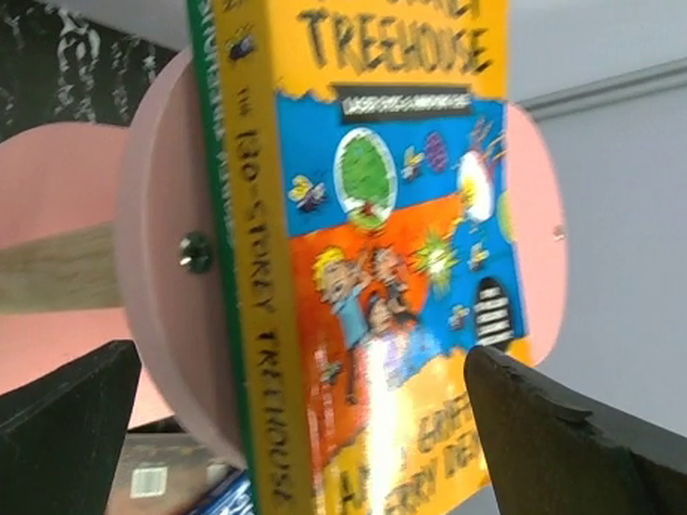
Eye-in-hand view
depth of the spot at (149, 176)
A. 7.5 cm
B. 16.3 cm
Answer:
B
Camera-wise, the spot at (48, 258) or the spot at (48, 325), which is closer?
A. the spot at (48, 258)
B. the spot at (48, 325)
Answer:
A
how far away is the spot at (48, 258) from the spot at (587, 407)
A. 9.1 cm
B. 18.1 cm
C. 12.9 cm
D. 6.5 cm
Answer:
B
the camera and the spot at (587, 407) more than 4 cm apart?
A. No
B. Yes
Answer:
B
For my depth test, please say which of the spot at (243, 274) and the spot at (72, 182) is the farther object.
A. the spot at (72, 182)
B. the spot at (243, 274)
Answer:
A
